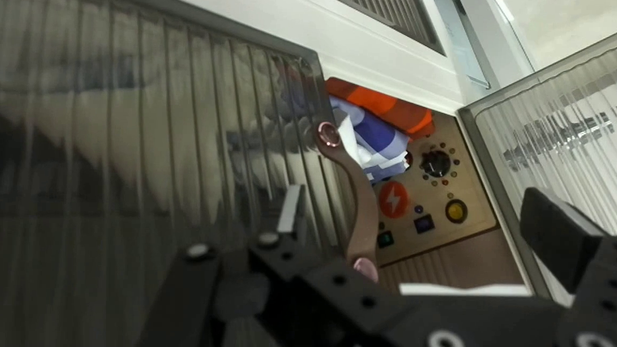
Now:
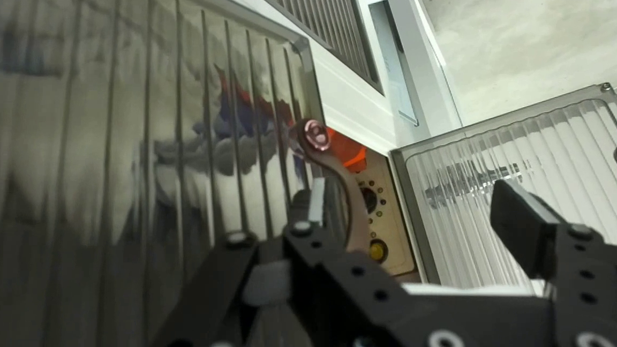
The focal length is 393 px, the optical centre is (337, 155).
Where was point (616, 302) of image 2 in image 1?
on the gripper
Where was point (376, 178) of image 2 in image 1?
[447, 139]
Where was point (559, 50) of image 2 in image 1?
out of view
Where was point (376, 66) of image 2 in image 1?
[434, 27]
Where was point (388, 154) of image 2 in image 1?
[455, 114]
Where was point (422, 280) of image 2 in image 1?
[506, 239]
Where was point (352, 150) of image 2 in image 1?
[417, 114]
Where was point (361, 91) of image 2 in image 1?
[419, 55]
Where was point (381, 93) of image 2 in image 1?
[441, 53]
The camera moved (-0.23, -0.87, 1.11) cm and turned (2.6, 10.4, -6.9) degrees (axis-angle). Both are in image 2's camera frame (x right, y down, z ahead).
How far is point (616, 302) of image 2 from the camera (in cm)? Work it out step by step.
Same point in image 1: it moves with the camera, so can't triangulate
Estimated depth ≈ 8.6 cm
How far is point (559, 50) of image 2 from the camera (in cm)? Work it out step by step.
Same point in image 1: out of view, so can't triangulate
Estimated depth ≈ 212.0 cm
